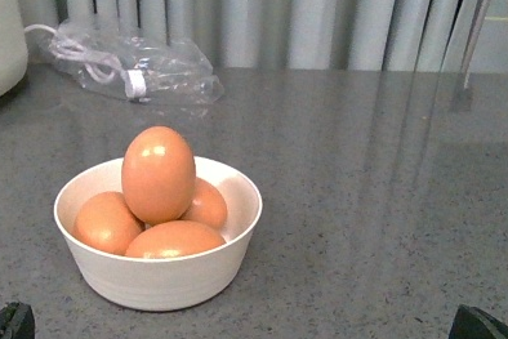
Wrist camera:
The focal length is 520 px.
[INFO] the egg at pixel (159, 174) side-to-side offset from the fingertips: left: 26 millimetres
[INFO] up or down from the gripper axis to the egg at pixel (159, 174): down
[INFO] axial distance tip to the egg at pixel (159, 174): 173 millimetres
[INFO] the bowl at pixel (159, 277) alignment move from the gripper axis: left: 25 millimetres and down: 90 millimetres
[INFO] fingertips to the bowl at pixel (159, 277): 159 millimetres
